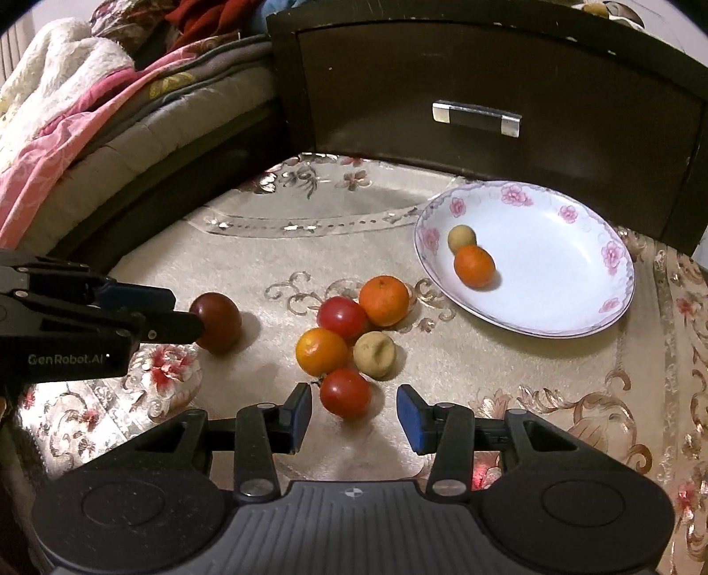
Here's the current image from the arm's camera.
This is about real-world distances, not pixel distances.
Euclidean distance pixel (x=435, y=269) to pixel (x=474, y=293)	34 mm
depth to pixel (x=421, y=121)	314 mm
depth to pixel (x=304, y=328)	241 mm
